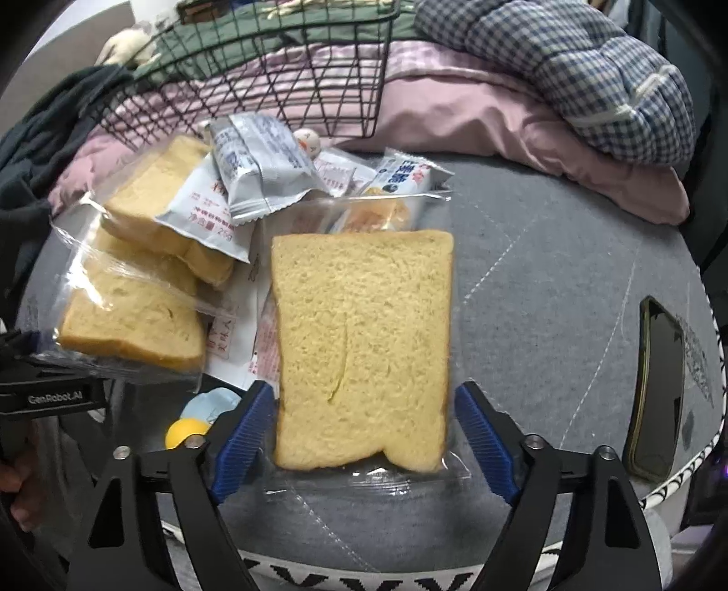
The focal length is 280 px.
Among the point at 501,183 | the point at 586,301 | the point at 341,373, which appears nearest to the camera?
the point at 341,373

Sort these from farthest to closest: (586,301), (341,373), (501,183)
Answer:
(501,183), (586,301), (341,373)

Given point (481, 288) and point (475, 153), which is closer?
point (481, 288)

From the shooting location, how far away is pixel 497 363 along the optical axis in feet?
0.448

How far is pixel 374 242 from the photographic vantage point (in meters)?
0.134

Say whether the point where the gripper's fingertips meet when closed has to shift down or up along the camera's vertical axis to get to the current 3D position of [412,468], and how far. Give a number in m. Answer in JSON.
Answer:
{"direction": "down", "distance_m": 0.037}

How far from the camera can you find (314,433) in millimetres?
114

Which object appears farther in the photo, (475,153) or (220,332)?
(475,153)

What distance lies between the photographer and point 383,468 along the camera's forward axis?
0.403 feet

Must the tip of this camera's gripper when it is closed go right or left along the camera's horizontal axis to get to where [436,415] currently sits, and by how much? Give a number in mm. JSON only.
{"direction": "right", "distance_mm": 31}

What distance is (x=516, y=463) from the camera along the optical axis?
0.203 feet

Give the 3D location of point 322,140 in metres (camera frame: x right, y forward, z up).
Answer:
(-0.037, 0.210, 0.145)

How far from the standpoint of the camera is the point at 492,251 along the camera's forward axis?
0.516 ft

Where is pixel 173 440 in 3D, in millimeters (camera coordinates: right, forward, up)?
(-82, 88, -57)

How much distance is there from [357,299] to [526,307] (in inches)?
3.94

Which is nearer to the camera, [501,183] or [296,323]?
[296,323]

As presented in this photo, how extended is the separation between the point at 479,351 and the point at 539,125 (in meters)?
0.214

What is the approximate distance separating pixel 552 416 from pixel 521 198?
0.151 meters

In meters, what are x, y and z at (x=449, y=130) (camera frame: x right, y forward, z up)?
(0.069, 0.190, 0.146)

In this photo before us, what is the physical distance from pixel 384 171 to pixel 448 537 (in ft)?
0.784

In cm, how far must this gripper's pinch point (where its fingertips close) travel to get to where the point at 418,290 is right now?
5.0

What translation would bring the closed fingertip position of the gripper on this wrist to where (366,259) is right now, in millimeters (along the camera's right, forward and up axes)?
(-1, 3, 59)

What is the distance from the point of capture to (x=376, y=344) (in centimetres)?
12.5

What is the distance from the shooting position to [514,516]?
45mm

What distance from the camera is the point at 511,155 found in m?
0.191

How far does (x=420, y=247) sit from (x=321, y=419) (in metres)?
0.094

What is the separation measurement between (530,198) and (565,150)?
0.275ft
